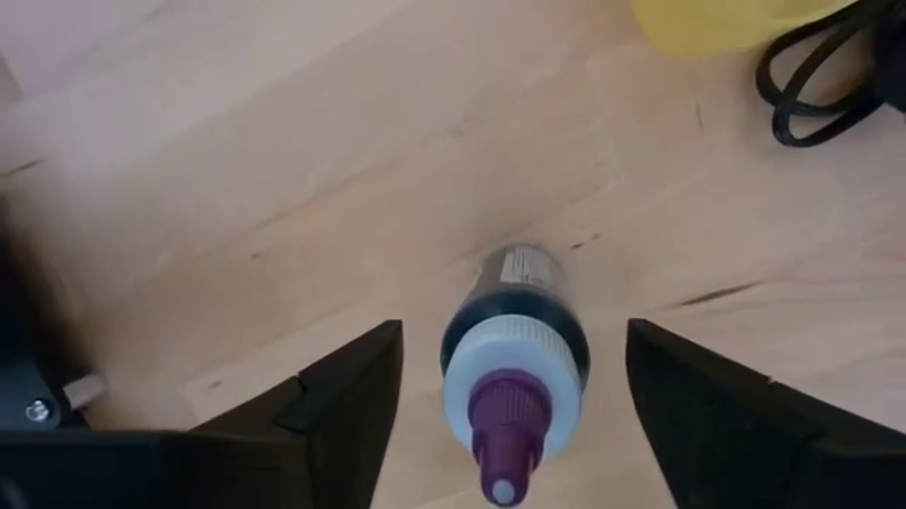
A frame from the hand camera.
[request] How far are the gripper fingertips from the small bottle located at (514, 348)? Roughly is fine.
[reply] 2 cm.
